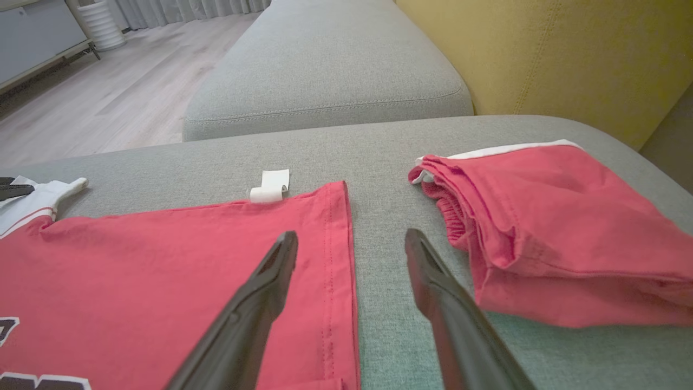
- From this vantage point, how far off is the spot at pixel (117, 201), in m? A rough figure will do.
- 0.24 m
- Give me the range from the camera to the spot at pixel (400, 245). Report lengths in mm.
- 187 mm
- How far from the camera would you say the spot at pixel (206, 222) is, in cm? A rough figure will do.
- 21 cm
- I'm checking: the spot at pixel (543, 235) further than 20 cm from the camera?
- No
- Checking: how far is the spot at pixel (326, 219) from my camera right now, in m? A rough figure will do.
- 0.20 m
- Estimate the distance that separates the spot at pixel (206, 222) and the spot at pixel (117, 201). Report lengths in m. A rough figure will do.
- 0.11 m
